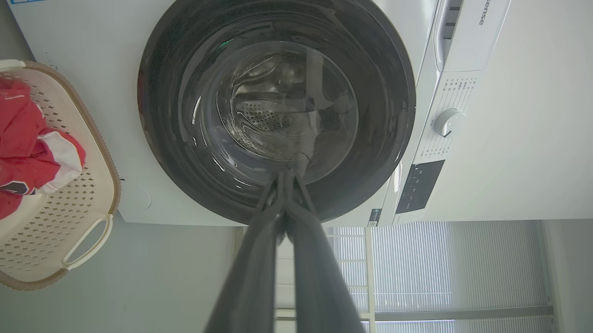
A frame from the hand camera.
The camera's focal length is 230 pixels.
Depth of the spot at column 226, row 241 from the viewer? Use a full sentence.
The spot at column 226, row 241 is at a depth of 154.9 cm.
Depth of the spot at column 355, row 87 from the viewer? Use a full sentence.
The spot at column 355, row 87 is at a depth of 40.4 cm.
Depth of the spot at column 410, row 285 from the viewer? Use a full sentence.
The spot at column 410, row 285 is at a depth of 171.0 cm.
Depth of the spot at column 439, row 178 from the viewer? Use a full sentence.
The spot at column 439, row 178 is at a depth of 54.9 cm.
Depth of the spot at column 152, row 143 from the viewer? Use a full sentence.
The spot at column 152, row 143 is at a depth of 43.4 cm.
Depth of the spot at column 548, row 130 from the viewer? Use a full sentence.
The spot at column 548, row 130 is at a depth of 48.2 cm.
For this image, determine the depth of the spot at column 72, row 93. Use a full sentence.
The z-distance from the camera to the spot at column 72, row 93 is 35.9 cm.
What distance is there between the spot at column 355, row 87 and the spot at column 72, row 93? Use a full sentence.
Between the spot at column 355, row 87 and the spot at column 72, row 93, the distance is 47.3 cm.
